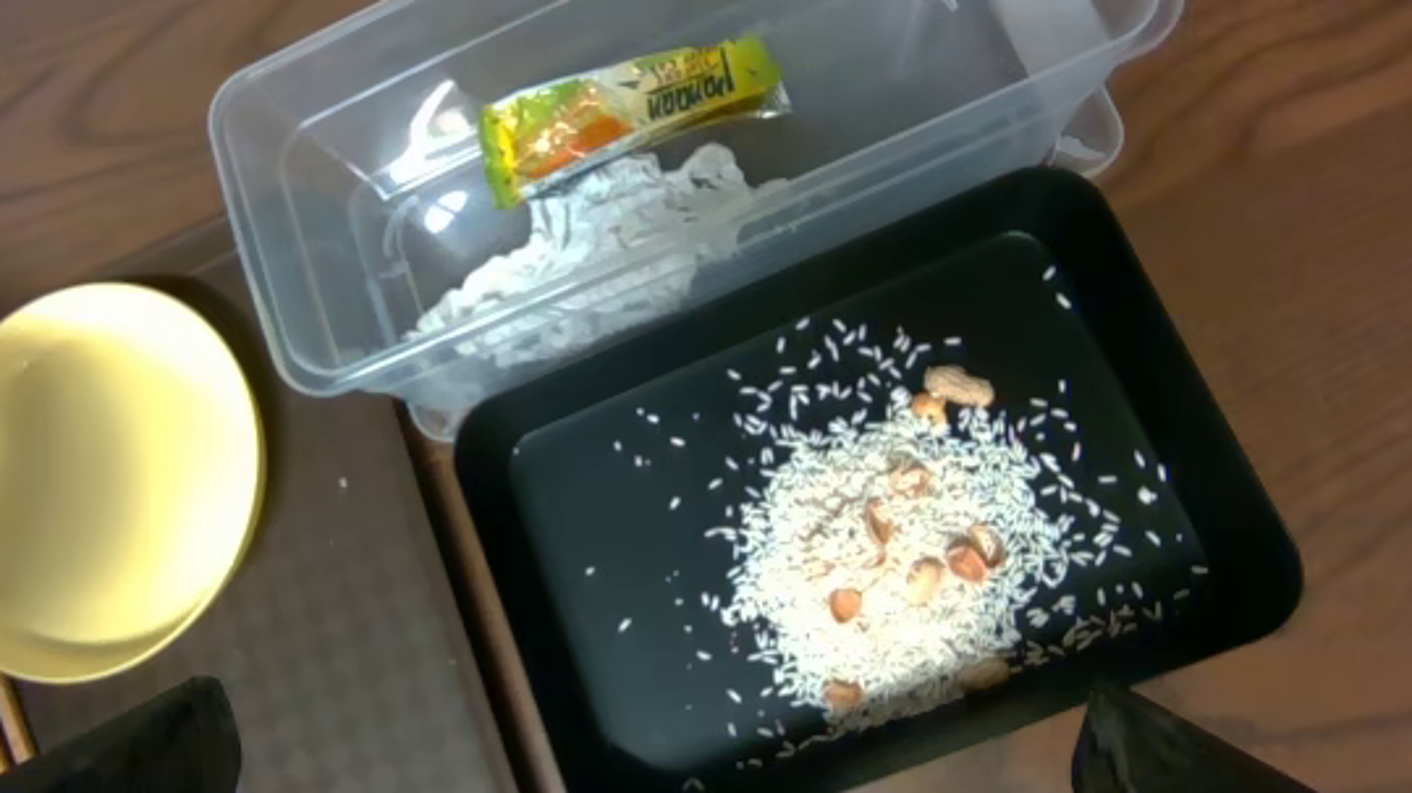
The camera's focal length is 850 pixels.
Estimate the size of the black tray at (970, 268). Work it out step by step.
Real size ~ 27.5 cm
Opposite edges: (516, 637), (1201, 382)
Apparent size = sqrt((1201 - 516)**2 + (637 - 382)**2) = 731 px
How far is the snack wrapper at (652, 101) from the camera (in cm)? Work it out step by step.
Real size ~ 13.2 cm
Opposite edges: (486, 159), (771, 60)
Apparent size = sqrt((771 - 486)**2 + (159 - 60)**2) = 302 px
Depth = focal length * real size / apparent size = 850 * 13.2 / 302 = 37.2 cm
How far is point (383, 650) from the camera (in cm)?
37.7
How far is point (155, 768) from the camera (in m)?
0.09
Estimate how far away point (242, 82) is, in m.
0.31
